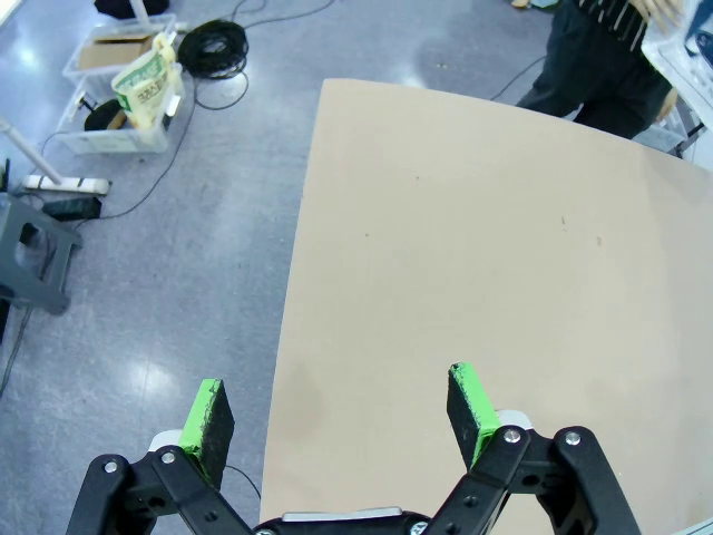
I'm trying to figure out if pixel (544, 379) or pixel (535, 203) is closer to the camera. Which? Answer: Pixel (544, 379) is the nearer one.
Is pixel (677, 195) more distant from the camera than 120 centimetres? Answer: no
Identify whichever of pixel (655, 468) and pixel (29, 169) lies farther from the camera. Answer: The more distant is pixel (29, 169).
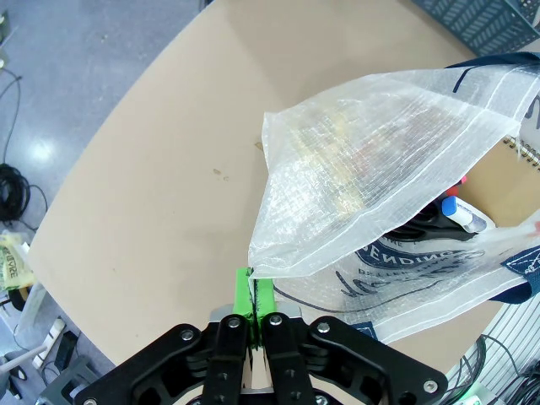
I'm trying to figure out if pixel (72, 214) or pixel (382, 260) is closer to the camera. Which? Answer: Pixel (382, 260) is the nearer one.
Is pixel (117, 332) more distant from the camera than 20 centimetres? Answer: yes
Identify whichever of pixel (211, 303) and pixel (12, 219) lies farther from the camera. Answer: The more distant is pixel (12, 219).
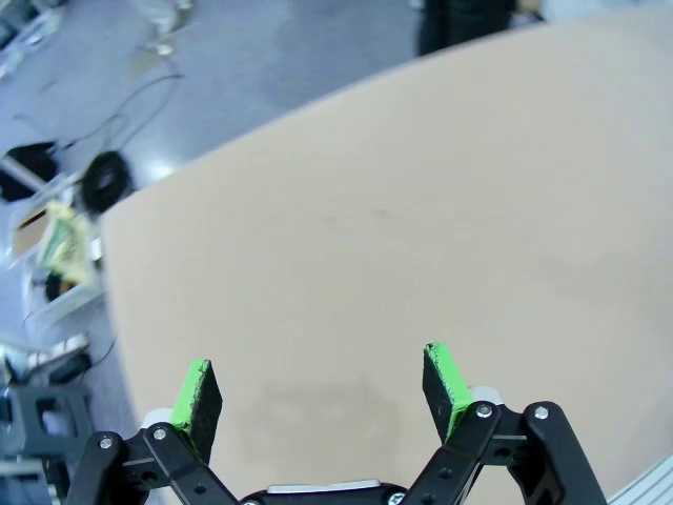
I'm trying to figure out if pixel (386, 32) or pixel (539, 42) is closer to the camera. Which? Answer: Pixel (539, 42) is the nearer one.
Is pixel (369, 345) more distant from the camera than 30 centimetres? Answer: yes
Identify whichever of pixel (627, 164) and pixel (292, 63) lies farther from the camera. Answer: The more distant is pixel (292, 63).
